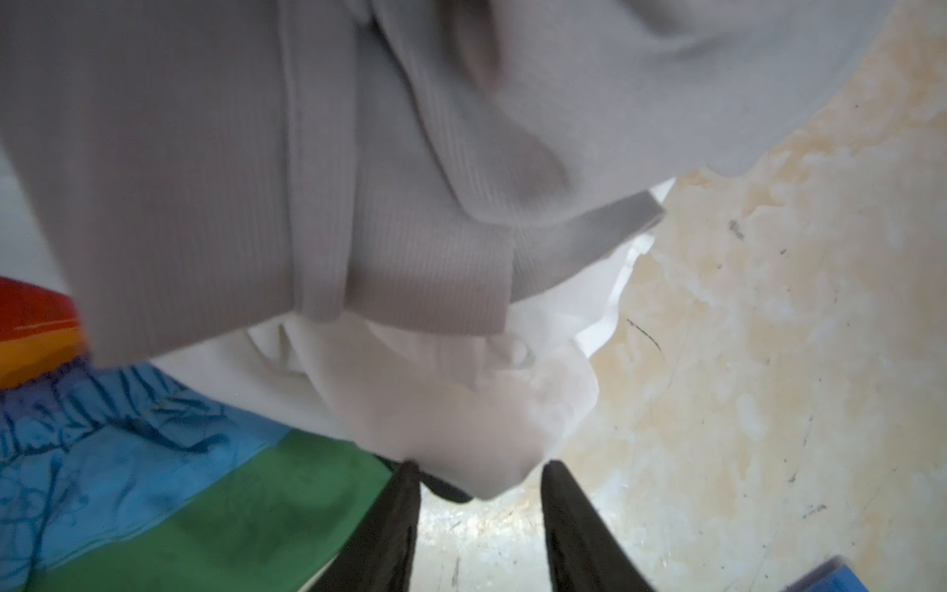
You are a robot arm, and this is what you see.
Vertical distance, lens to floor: 14.9 cm
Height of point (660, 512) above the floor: 0.0 cm
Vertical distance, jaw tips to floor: 5.6 cm
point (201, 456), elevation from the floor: 2.3 cm
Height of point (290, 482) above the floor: 2.1 cm
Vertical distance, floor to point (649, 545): 0.0 cm
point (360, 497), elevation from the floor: 2.0 cm
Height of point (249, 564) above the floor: 2.4 cm
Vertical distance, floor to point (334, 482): 2.1 cm
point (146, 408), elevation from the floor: 2.4 cm
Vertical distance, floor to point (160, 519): 2.6 cm
